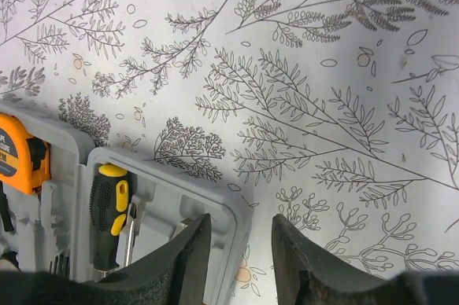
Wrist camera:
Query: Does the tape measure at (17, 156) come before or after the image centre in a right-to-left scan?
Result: After
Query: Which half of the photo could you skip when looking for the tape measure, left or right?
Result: Right
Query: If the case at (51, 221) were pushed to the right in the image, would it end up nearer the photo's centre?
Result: Yes
